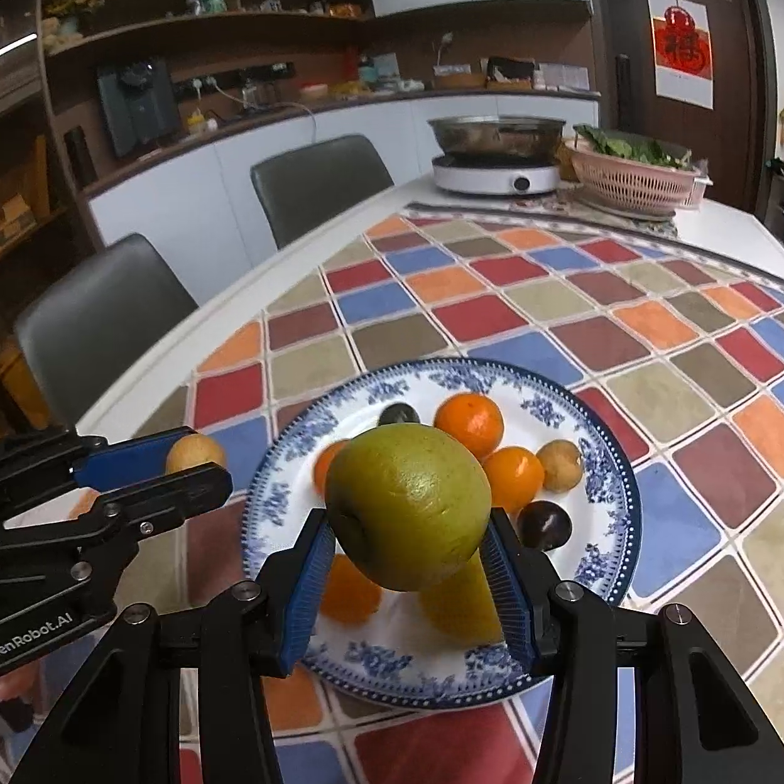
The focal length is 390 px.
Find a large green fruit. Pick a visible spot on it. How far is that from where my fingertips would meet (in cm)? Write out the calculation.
Where the fingertips would meet: pixel (409, 520), depth ≈ 12.9 cm
Large green fruit: pixel (406, 495), depth ≈ 9.4 cm
Forward = object depth − fingertip depth = 9.4 − 12.9 = -3.5 cm
Right of the fingertips ≈ -0.1 cm
Down from the fingertips ≈ -1.6 cm
Straight-line distance = √(forward² + right² + down²) = √((-3.5)² + (-0.1)² + (-1.6)²) = 3.8 cm
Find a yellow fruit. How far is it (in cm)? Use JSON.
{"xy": [196, 450], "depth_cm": 14.0}
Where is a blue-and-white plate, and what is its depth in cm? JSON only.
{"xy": [395, 659], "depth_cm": 14.5}
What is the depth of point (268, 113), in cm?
101.2
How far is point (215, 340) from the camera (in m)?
0.38
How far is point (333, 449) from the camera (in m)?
0.20
